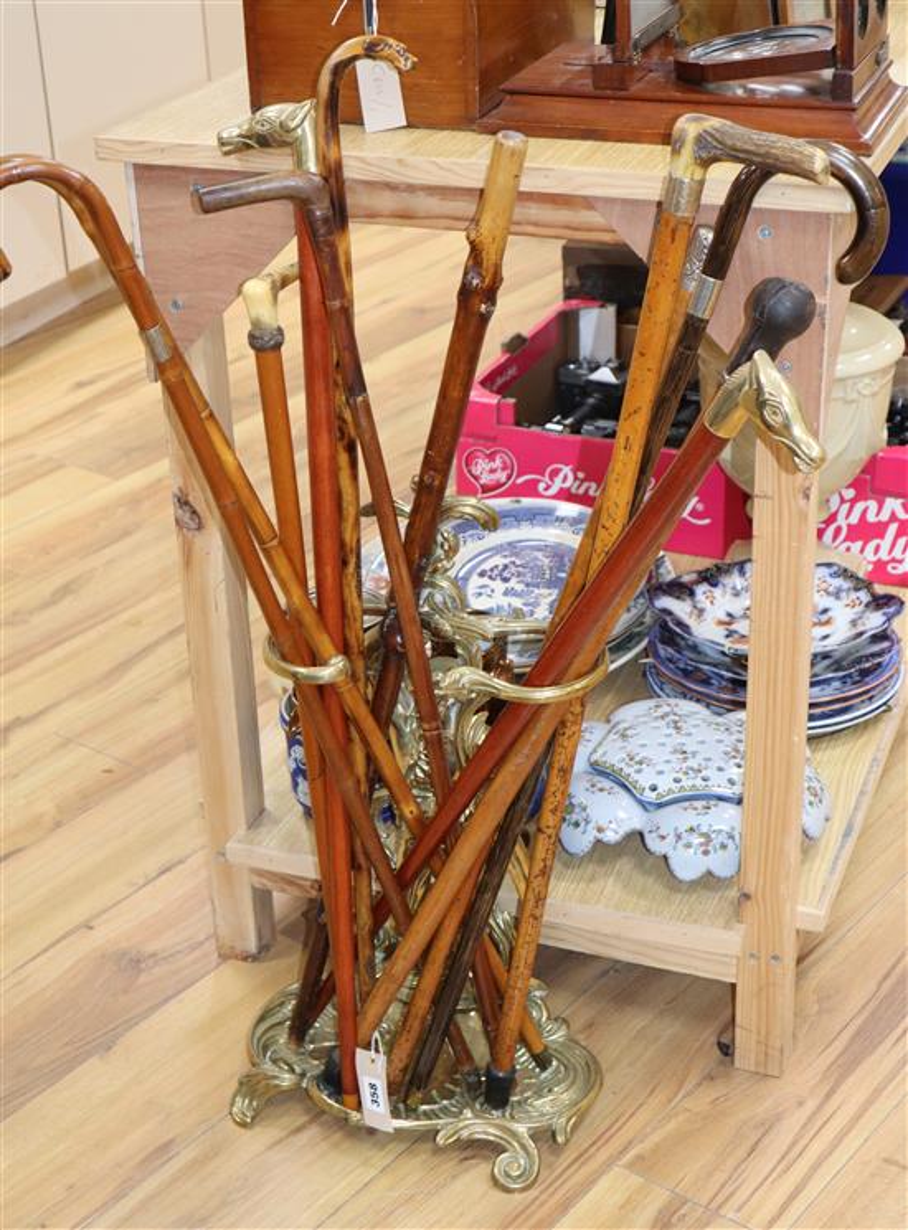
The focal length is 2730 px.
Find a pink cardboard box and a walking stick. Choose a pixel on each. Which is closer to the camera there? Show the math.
Pink cardboard box: at (568, 454), depth ~ 328.7 cm
Walking stick: at (347, 439), depth ~ 225.7 cm
Depths: 225.7 < 328.7
Answer: walking stick
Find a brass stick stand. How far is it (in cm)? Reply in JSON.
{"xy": [448, 1092], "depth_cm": 252.0}
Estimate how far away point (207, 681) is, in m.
2.626
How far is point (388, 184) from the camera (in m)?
2.348
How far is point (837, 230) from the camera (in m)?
2.224
